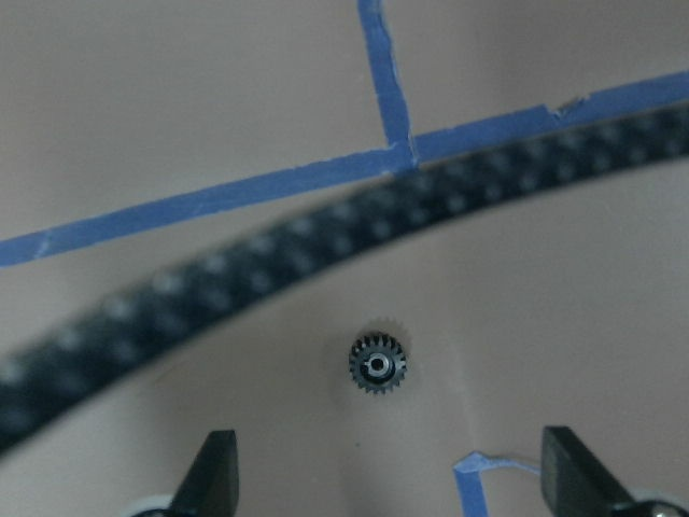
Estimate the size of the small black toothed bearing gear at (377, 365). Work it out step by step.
True size ≈ 2.2 cm
Endpoints: (367, 334), (386, 390)
Size in pixels = sqrt((386 - 367)^2 + (390 - 334)^2) = 59 px
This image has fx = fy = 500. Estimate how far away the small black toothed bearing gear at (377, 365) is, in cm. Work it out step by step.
Distance = focal length * true size / size in pixels = 500 * 2.2 / 59 = 18.6 cm
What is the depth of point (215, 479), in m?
0.12
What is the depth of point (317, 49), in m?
0.18
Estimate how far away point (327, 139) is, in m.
0.18
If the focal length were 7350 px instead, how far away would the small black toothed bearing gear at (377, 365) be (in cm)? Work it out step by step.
Distance = focal length * true size / size in pixels = 7350 * 2.2 / 59 = 274.1 cm
